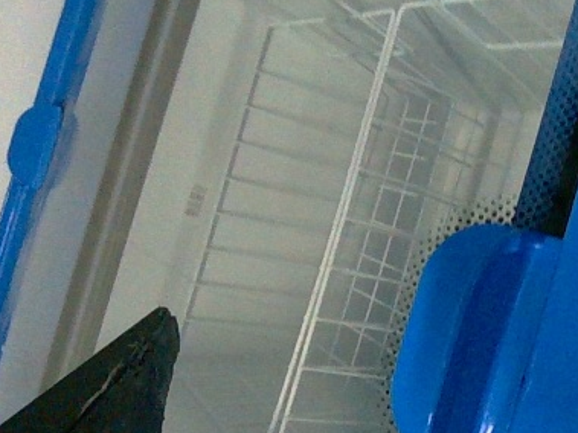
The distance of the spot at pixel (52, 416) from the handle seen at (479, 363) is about 12.4 cm.
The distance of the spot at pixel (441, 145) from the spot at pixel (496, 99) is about 7.0 cm.
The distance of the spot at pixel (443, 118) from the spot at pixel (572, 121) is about 41.1 cm.
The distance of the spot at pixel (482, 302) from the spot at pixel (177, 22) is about 26.5 cm.
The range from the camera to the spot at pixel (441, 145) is 57.8 cm.
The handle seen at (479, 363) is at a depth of 16.8 cm.
